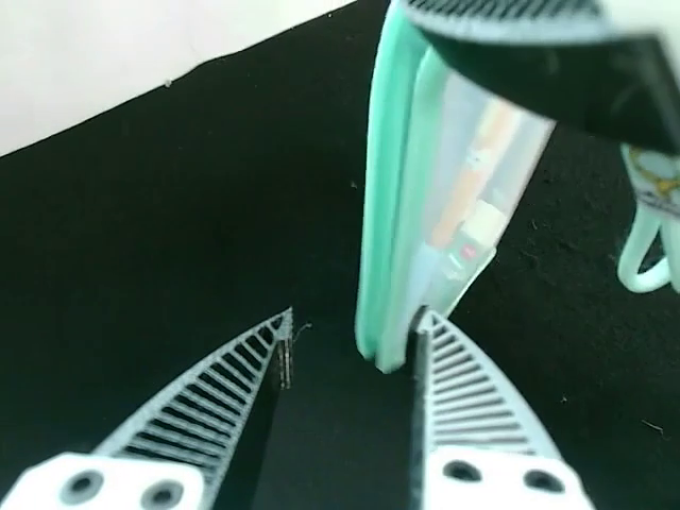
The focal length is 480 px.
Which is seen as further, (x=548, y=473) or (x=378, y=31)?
(x=378, y=31)

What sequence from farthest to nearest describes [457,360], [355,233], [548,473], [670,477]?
[355,233] → [670,477] → [457,360] → [548,473]

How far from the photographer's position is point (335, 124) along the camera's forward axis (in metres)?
0.429

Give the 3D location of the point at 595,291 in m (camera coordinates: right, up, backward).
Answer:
(0.163, -0.020, -0.307)

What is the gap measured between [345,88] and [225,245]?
0.594 ft

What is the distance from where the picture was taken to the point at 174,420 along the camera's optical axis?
0.090 metres

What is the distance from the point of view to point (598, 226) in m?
0.321

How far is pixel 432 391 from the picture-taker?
10.2 cm

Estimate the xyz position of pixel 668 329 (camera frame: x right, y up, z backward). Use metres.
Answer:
(0.195, -0.041, -0.285)

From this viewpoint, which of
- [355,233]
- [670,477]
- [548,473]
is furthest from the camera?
[355,233]

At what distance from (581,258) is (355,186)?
6.91 inches

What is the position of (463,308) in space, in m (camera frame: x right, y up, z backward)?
(0.086, -0.033, -0.333)

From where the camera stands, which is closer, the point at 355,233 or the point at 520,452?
the point at 520,452

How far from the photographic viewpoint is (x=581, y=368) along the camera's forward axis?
0.296 m

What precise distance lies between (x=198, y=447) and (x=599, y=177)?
332 mm

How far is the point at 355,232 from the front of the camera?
38.1 centimetres

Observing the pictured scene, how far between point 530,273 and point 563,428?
0.099 m

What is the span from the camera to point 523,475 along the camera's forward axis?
7.9 centimetres

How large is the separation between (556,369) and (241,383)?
0.255 m

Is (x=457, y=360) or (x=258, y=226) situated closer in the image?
(x=457, y=360)

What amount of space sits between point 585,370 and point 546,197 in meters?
0.121

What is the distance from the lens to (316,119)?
0.437m

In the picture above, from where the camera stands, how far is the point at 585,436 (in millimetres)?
282
